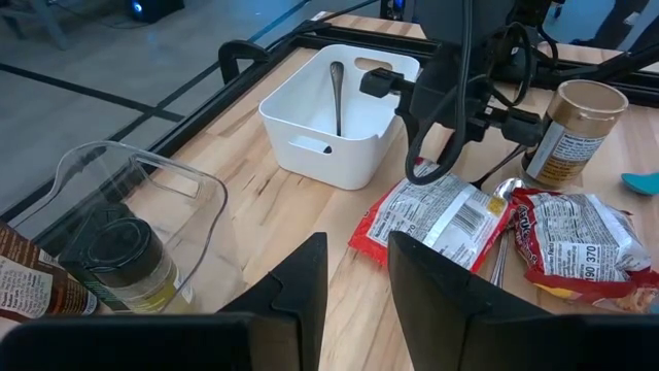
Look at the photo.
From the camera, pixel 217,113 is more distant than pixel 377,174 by 101 millimetres.
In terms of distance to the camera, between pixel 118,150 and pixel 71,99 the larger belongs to pixel 71,99.
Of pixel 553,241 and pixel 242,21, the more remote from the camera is pixel 242,21.
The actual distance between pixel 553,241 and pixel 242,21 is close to 3444 millimetres.
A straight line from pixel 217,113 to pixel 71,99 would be 2434 millimetres long.
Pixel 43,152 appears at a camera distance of 1887 millimetres.
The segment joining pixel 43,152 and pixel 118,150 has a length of 2168 millimetres.
